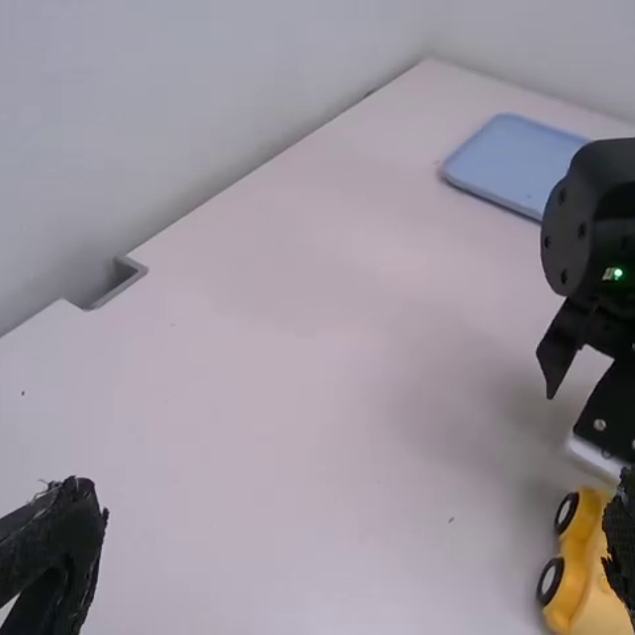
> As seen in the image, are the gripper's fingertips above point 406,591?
yes
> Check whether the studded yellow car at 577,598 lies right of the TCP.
yes
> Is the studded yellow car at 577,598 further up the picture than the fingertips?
no
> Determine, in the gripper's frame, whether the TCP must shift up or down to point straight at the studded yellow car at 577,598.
down
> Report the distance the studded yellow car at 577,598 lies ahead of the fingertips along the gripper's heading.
109 millimeters
